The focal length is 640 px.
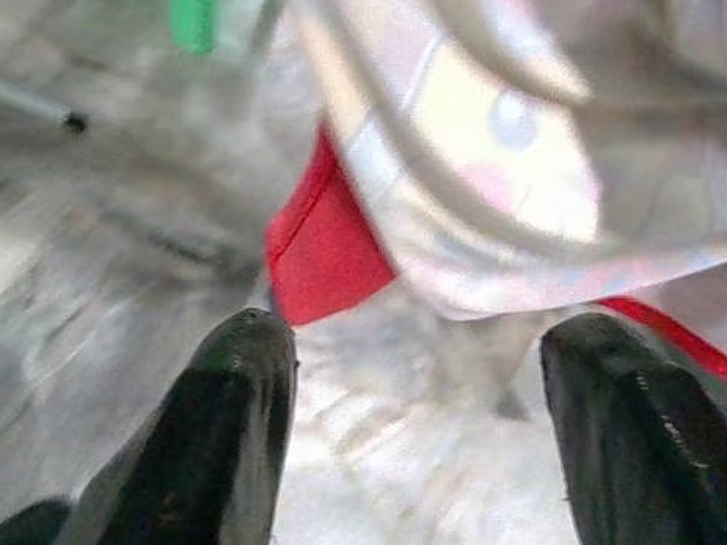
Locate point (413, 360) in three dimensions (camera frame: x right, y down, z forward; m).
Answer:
(0.071, 0.124, 0.890)

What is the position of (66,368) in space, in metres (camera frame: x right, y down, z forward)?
(-0.371, 0.120, 0.796)

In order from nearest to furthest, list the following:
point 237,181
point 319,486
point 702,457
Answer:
point 702,457 < point 319,486 < point 237,181

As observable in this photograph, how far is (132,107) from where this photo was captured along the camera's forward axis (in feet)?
3.485

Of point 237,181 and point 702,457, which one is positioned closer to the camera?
point 702,457

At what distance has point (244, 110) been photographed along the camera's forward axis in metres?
1.112

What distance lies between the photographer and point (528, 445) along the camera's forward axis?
85.2 cm

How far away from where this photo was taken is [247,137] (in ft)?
3.525

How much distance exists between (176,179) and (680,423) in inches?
39.12

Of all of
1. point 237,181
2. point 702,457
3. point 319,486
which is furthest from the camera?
point 237,181

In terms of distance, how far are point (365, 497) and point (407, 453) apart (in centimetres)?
8.1

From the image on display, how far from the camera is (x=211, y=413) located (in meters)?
0.066

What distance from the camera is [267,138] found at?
1081 mm

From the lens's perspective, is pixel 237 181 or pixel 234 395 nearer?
pixel 234 395

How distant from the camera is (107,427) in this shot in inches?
30.00

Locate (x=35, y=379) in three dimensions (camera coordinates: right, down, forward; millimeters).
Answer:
(-403, 132, 782)

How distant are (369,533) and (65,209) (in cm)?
61.8

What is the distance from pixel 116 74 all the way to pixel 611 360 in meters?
1.169

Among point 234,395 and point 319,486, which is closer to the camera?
point 234,395

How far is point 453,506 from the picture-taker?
0.786m

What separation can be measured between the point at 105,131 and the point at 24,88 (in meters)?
0.157

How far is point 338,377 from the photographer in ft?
2.797
